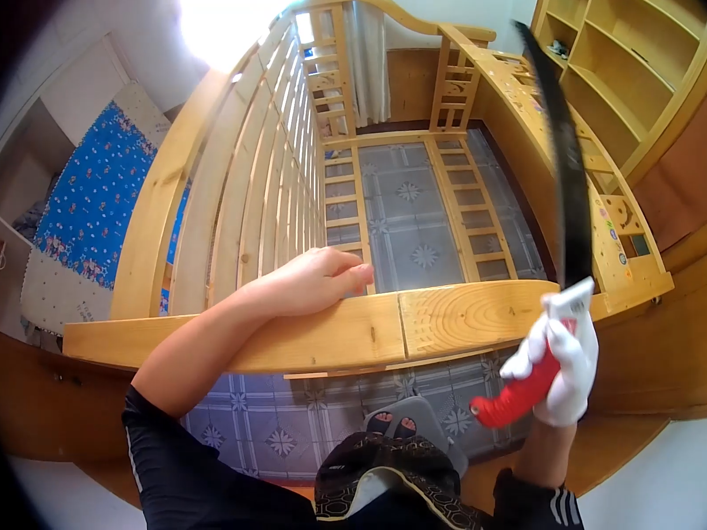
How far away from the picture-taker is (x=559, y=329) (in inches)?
6.76

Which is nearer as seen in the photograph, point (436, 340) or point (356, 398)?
point (436, 340)

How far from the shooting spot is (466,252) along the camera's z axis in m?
1.827

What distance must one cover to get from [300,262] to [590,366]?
0.293 m

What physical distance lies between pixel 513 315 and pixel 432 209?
1.916 meters

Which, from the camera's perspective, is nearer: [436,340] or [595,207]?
[436,340]

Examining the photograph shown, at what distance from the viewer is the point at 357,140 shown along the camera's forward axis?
2327 mm

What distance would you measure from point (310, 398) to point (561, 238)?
5.734 feet

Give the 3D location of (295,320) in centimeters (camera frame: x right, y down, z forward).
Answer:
(-6.0, 5.5, 26.9)

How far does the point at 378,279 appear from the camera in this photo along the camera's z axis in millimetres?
1916

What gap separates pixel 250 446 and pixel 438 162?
8.996 feet

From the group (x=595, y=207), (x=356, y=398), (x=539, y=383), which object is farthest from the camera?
(x=356, y=398)

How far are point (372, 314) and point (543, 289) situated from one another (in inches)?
8.44

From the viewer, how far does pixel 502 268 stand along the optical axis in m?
1.894

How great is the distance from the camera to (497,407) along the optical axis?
21.9cm

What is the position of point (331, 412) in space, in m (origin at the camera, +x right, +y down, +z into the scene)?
(-0.161, 0.944, 1.571)

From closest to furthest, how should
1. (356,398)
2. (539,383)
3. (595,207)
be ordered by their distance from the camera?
(539,383) → (595,207) → (356,398)

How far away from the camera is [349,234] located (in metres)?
2.064

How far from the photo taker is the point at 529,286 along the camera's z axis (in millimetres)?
274

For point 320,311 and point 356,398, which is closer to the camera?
point 320,311

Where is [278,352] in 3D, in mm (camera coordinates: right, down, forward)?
(-77, 86, 257)

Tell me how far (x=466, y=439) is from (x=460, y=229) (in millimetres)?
1505

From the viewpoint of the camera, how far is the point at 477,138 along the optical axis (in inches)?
91.24
